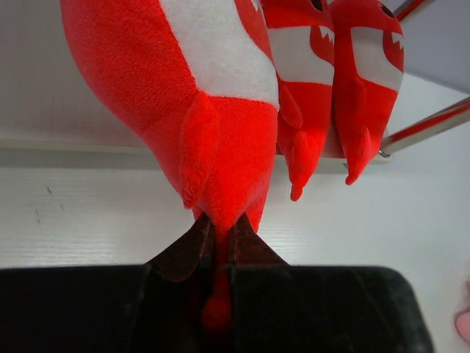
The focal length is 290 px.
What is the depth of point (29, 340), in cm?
2.9
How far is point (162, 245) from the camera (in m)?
0.30
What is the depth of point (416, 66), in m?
0.61
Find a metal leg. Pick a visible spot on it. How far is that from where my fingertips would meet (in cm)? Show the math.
Where the fingertips would meet: at (225, 212), depth ≈ 14.9 cm
Metal leg: at (454, 115), depth ≈ 31.6 cm
Forward = object depth - fingertip depth = 31.6 - 14.9 = 16.7 cm
Right of the fingertips ≈ 24.7 cm
Down from the fingertips ≈ -8.8 cm
Total distance = √(forward² + right² + down²) = √(16.7² + 24.7² + (-8.8)²) = 31.1 cm
